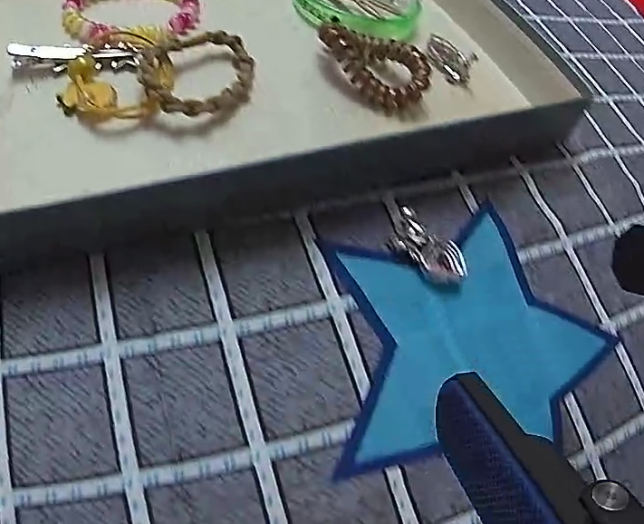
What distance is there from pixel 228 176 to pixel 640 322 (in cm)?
19.4

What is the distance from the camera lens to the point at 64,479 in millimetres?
144

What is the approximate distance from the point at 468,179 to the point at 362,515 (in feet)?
0.502

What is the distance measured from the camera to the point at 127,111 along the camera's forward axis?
0.707 feet

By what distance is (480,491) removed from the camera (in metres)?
0.094

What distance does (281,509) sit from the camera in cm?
15.6

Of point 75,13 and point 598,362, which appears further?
point 75,13

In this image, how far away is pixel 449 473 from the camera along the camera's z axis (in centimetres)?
17.3

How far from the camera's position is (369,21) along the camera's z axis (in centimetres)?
27.2

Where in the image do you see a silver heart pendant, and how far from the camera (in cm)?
(429, 248), 21.8 cm

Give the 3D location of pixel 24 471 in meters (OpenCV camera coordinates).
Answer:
(-0.085, 0.065, 0.141)

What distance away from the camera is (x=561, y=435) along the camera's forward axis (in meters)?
0.189

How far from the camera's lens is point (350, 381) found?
184mm

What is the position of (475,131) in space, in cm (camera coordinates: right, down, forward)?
(6.6, -5.2, 22.5)

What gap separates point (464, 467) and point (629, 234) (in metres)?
0.087

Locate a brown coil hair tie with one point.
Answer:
(375, 67)

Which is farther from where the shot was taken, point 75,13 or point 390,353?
point 75,13

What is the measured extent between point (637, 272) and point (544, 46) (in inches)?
7.04

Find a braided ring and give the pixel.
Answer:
(198, 72)

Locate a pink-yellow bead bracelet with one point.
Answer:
(132, 4)

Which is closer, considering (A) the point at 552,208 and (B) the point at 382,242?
(B) the point at 382,242

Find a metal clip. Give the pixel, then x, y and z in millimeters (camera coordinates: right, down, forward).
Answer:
[44, 53], at (-124, -95, 219)

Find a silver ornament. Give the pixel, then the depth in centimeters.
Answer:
[452, 58], 28.7 centimeters
